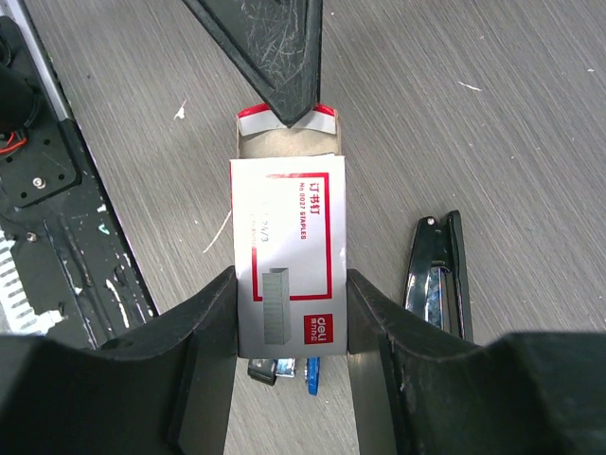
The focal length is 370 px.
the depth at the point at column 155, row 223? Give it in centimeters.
36.1 cm

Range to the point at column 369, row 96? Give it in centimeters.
37.3 cm

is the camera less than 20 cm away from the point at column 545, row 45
No

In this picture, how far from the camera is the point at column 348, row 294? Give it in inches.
5.0 in

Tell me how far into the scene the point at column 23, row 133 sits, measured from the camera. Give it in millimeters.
361 mm

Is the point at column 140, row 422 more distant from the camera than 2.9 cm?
Yes

